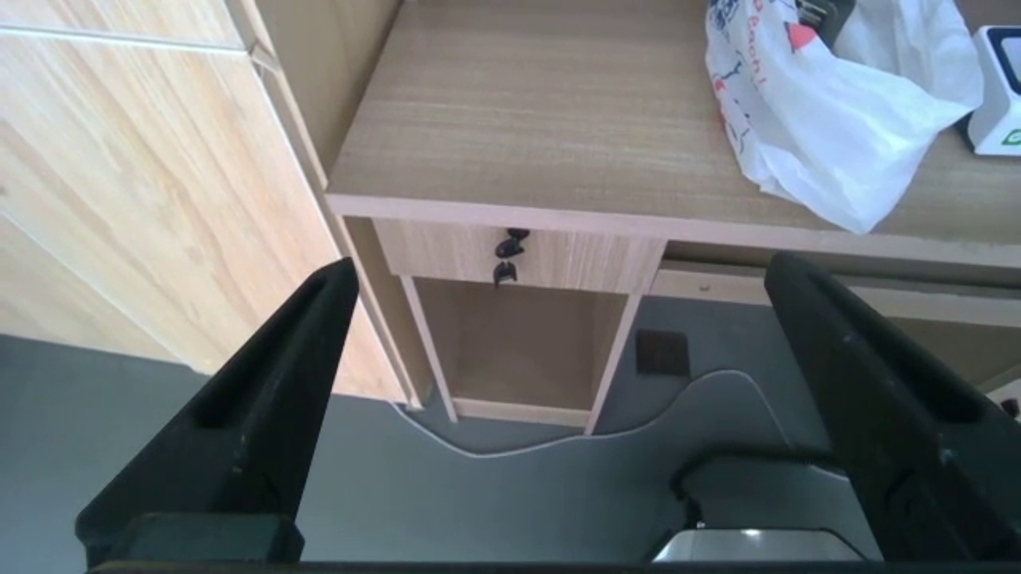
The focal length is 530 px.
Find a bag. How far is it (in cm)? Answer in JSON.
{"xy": [838, 96], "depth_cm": 37.6}
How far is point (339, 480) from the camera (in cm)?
101.4
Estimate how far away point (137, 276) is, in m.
0.73
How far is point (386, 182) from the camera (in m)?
0.47
